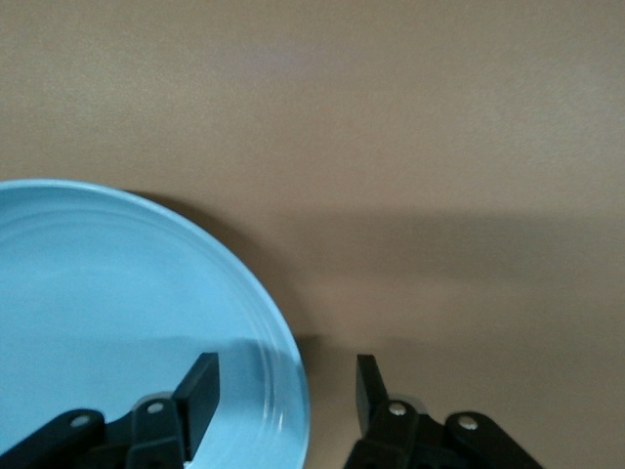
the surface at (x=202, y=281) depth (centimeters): 16.7
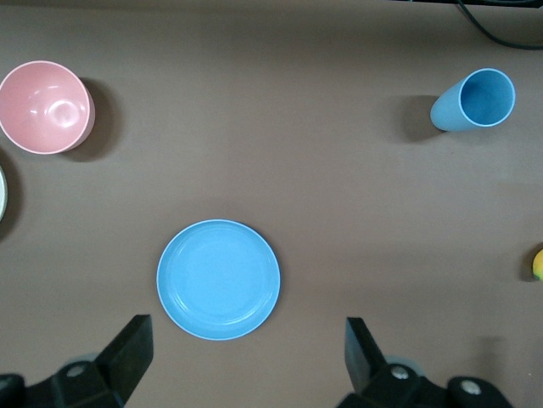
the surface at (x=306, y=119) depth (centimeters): 53.8
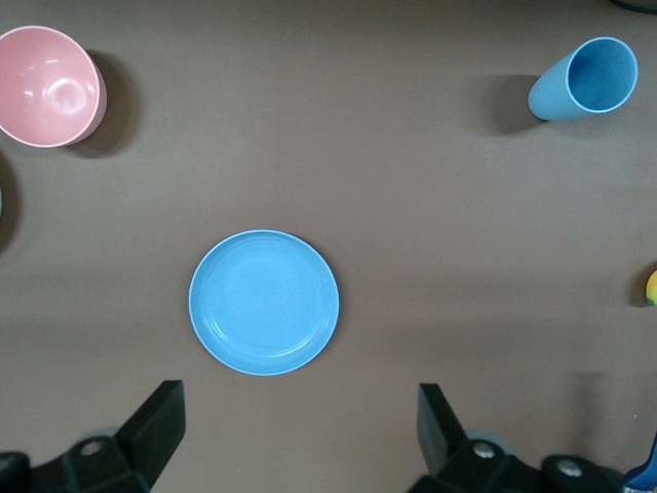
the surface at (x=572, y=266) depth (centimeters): 54.9
